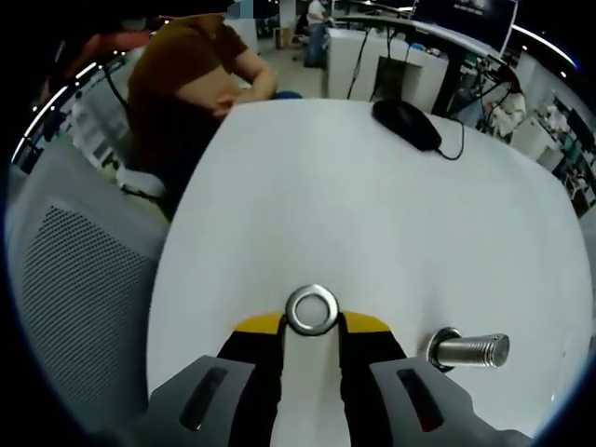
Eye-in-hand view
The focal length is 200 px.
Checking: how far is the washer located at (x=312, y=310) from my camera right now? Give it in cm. 12.6
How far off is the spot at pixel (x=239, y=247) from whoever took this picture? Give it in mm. 152
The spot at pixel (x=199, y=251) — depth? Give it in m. 0.151
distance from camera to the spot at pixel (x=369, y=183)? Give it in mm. 180
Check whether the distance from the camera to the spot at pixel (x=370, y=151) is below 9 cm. nope
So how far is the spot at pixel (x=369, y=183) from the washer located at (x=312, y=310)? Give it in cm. 12.5
